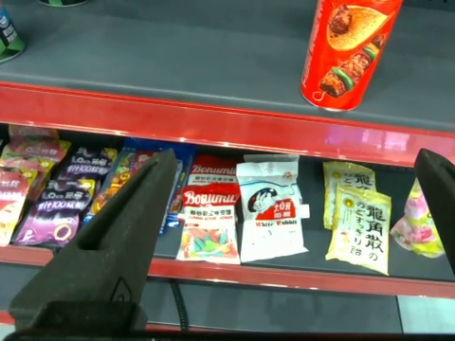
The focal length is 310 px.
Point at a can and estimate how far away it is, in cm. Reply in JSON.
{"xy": [352, 22], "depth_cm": 24.4}
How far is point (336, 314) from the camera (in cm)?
97.5
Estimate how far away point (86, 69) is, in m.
0.319
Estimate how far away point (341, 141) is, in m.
0.319
